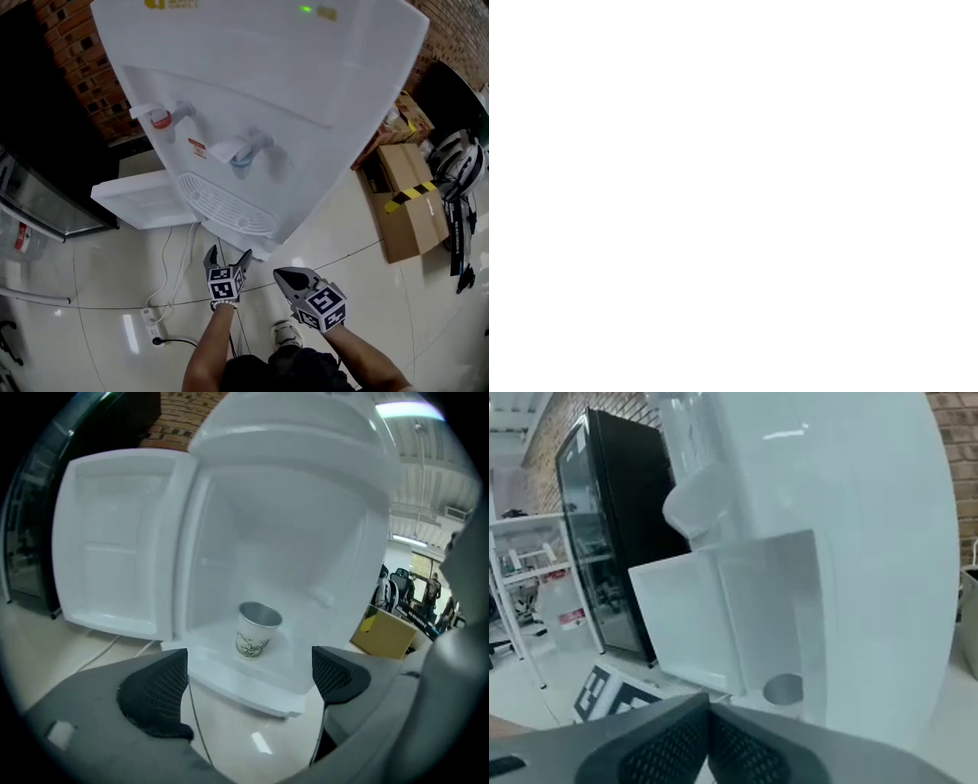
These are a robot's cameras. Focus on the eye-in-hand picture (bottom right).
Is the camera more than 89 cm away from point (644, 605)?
No.
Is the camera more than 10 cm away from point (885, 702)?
Yes.
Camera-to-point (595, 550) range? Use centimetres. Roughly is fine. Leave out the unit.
69
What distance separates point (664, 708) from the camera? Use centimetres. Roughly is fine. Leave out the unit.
8
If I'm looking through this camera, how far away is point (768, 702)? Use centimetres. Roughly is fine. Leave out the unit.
30
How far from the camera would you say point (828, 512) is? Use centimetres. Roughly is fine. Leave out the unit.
12
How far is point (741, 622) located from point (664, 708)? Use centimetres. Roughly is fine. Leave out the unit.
31
